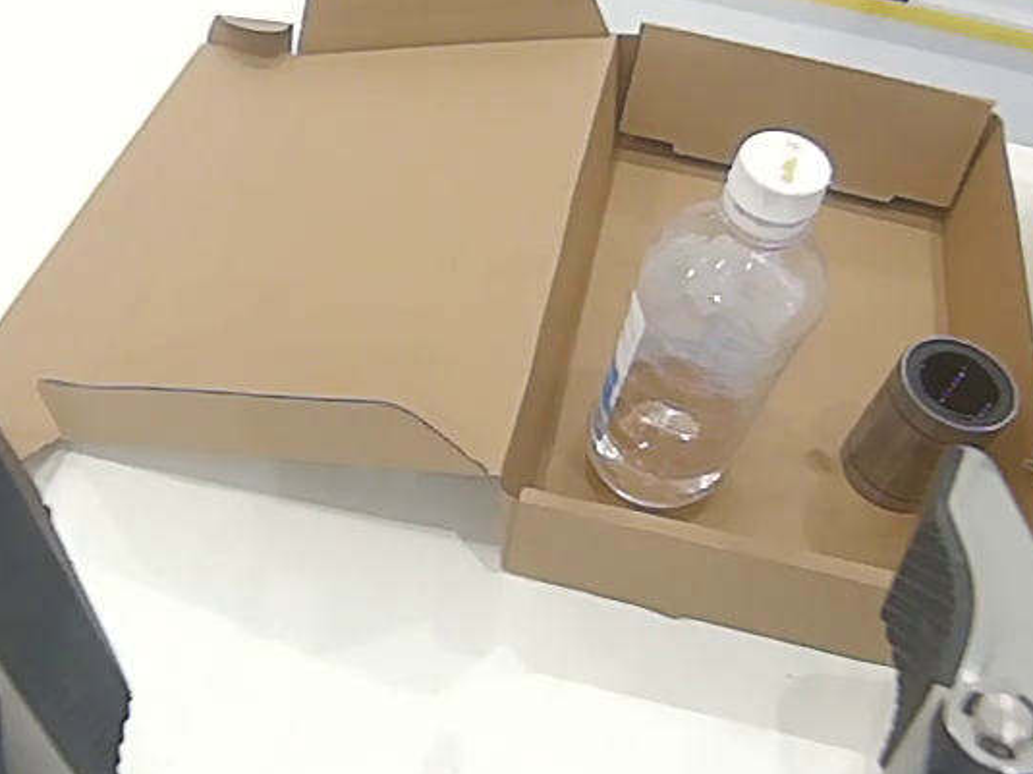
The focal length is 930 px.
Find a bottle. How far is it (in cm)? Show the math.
Position in the image: (726, 298)
Edge pixels: (639, 273), (786, 362)
Apparent size = sqrt((786 - 639)^2 + (362 - 273)^2) = 172 px
Physical size: about 6.1 cm
Depth = focal length * physical size / apparent size = 930 * 6.1 / 172 = 33.0 cm
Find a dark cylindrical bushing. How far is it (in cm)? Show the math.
Position in the image: (949, 396)
Edge pixels: (856, 489), (991, 354)
Apparent size = sqrt((991 - 856)^2 + (489 - 354)^2) = 191 px
Physical size: about 8.3 cm
Depth = focal length * physical size / apparent size = 930 * 8.3 / 191 = 40.4 cm
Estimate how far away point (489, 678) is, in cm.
37.6
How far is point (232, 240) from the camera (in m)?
0.47
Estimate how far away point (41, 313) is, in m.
0.46
